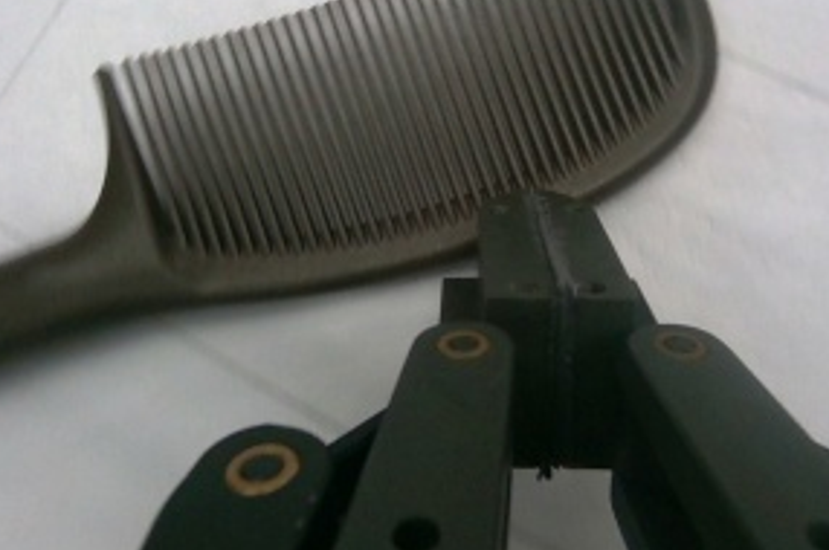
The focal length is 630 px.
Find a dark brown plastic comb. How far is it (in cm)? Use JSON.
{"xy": [320, 134], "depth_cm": 9.8}
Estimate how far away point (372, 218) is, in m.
0.103
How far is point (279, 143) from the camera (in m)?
0.098
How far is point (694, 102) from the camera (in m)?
0.117
